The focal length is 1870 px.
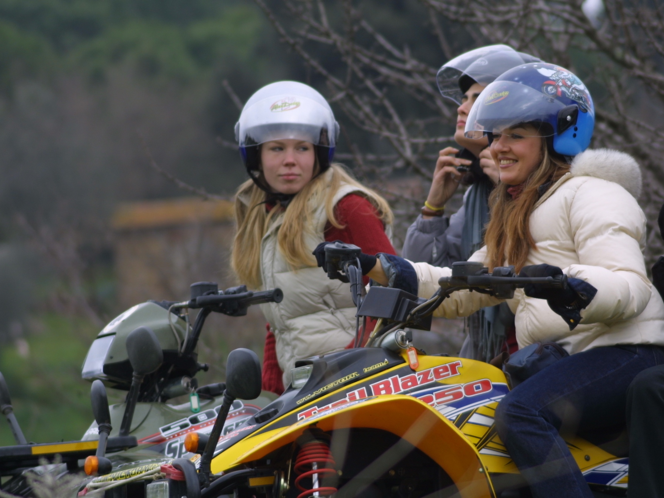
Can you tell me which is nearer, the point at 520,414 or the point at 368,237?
the point at 520,414

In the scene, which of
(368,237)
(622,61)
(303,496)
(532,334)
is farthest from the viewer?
(622,61)

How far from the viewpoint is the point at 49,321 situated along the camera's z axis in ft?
212

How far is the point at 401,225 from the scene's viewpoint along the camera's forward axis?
16.0m

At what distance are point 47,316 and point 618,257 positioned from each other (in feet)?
200

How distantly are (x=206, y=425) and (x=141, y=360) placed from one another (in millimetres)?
1318

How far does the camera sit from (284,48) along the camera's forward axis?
17051mm

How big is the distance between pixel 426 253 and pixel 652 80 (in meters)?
4.54

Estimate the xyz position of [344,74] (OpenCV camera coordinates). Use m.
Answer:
(0.21, -3.00, 32.09)

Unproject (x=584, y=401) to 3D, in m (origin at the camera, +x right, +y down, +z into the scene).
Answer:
(0.92, 0.56, 6.81)

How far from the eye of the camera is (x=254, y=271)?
10.1m

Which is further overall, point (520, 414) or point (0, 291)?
point (0, 291)

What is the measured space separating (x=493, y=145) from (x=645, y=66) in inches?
261

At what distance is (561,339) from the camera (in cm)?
746

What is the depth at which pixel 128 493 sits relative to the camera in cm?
742

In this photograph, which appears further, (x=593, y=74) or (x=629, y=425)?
(x=593, y=74)

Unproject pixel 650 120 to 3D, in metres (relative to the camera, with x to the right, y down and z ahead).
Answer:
(3.57, -1.44, 20.88)

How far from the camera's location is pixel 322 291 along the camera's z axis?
9470mm

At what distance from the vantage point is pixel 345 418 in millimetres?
6461

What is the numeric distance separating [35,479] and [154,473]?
6.20 feet

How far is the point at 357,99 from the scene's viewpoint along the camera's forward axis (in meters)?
15.0

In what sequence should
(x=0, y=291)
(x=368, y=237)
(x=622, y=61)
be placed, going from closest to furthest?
(x=368, y=237), (x=622, y=61), (x=0, y=291)

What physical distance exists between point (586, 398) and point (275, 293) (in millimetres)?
2215
